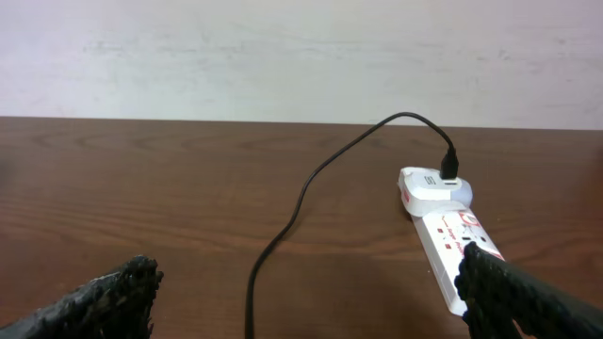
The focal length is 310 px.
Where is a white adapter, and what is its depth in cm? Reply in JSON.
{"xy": [436, 198], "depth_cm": 32.5}
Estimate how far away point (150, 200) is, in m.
0.401
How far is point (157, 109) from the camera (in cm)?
62.3
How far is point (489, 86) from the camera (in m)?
0.566
